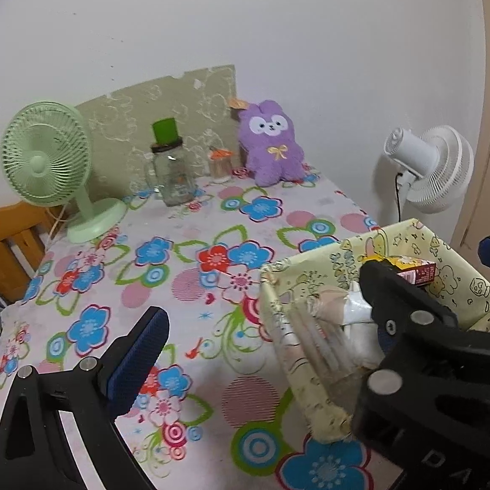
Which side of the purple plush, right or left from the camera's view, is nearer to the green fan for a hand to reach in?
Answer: Left.
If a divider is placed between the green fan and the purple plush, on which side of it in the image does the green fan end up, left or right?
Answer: Left.
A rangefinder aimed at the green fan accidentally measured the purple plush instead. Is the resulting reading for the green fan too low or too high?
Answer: Too high.
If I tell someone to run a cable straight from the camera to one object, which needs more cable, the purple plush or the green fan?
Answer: The purple plush.
